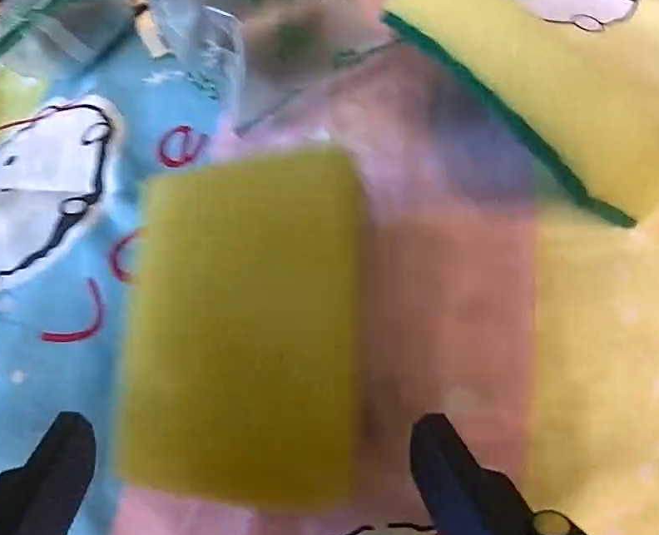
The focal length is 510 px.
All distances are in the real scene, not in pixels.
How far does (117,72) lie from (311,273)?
0.562ft

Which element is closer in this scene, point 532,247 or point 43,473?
point 43,473

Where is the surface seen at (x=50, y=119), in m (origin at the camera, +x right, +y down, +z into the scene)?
(-0.138, -0.077, 0.222)

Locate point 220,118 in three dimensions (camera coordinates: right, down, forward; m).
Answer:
(-0.043, -0.061, 0.199)

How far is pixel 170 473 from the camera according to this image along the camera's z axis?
0.387 feet

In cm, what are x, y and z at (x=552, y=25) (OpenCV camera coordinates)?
(10.1, -10.5, 19.1)

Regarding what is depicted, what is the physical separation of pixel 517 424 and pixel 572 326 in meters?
0.034

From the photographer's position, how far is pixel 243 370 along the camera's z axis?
12.2 cm

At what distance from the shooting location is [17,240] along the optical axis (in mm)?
192

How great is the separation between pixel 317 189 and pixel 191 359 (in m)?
0.055

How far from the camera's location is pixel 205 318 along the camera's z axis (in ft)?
0.421

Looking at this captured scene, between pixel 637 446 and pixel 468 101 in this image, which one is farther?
pixel 468 101

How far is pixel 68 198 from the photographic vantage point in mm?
195

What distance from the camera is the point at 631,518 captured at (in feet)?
0.376

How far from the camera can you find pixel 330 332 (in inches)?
4.84

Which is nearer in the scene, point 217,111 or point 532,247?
point 532,247

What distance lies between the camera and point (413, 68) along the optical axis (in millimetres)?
192

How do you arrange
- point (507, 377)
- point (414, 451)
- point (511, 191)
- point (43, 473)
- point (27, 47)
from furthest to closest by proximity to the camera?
point (27, 47), point (511, 191), point (507, 377), point (414, 451), point (43, 473)

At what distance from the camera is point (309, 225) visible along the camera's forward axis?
132 millimetres

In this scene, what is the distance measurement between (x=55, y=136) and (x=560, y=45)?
0.710 ft

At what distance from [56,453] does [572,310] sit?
14.2cm

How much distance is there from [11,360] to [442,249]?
165mm

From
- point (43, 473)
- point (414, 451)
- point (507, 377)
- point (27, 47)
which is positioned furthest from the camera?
point (27, 47)
